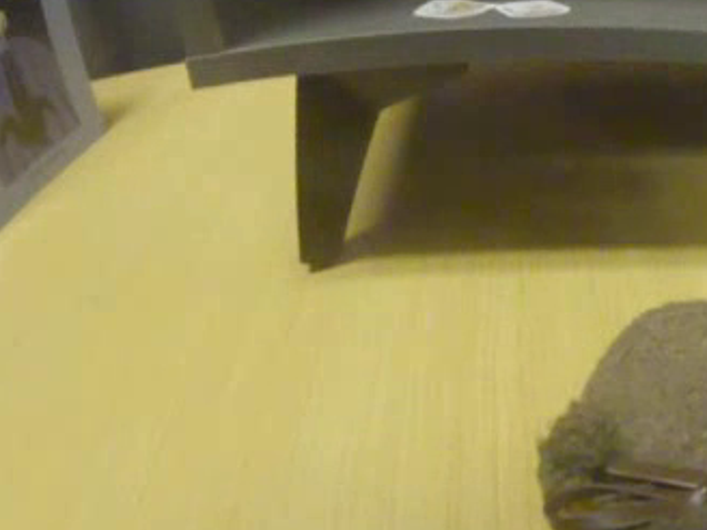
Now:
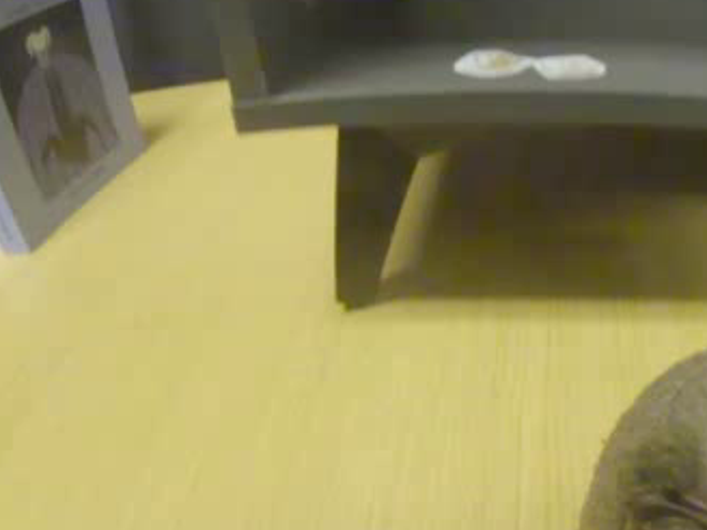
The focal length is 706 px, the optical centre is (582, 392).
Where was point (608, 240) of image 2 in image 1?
[578, 193]
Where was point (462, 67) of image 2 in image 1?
[422, 13]
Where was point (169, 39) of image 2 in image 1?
[128, 26]
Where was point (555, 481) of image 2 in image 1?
[532, 432]
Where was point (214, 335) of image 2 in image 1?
[176, 303]
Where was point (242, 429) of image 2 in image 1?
[205, 395]
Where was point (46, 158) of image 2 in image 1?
[3, 141]
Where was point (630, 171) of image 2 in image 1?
[598, 127]
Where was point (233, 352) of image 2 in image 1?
[196, 319]
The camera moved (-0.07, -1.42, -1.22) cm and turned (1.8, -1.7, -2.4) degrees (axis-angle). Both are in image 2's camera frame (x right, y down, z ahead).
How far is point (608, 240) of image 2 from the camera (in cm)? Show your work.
In image 1: (578, 193)
Lens distortion: too large to triangulate
Depth ≈ 36.7 cm
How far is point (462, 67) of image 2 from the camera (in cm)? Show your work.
In image 1: (422, 13)
Lens distortion: too large to triangulate
Depth ≈ 24.6 cm
